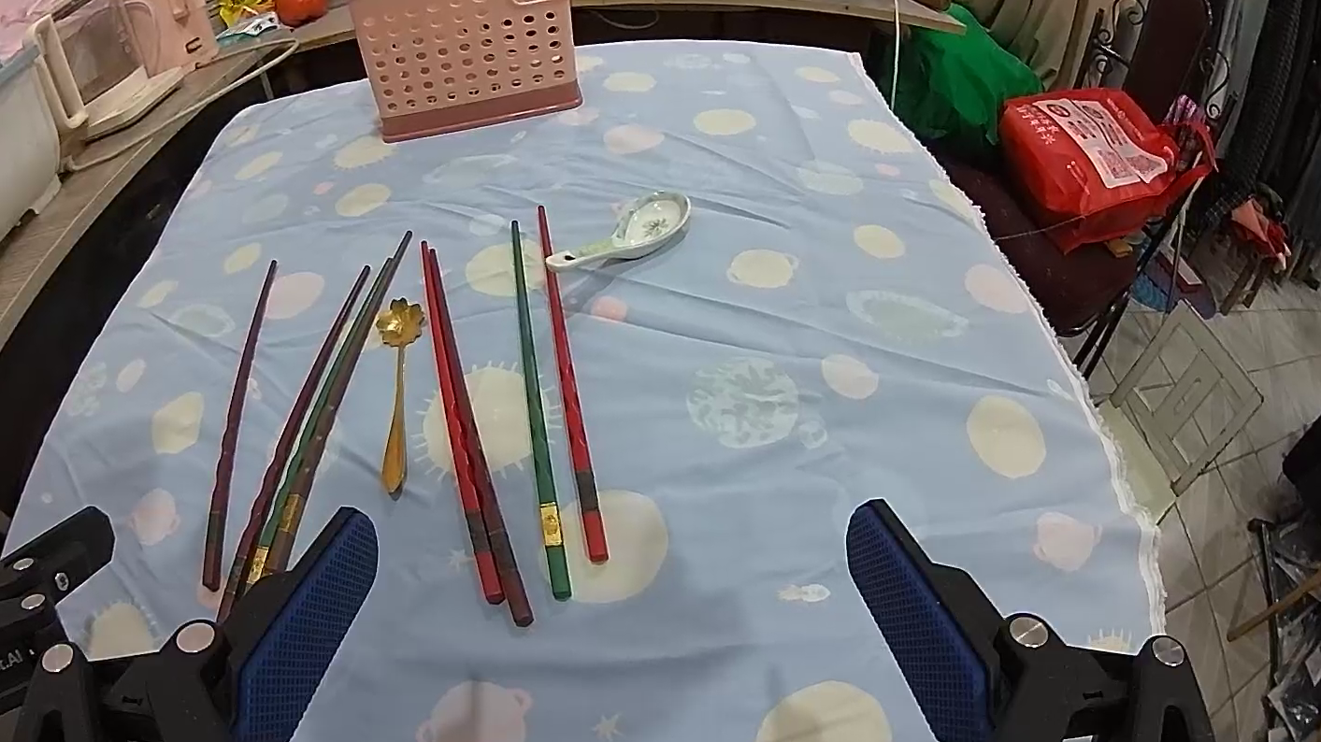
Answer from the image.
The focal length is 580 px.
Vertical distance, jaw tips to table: 95 mm
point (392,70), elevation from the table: 65 mm
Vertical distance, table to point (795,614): 0 mm
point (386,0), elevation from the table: 130 mm
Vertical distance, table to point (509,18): 93 mm
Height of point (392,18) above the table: 113 mm
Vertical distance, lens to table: 215 mm
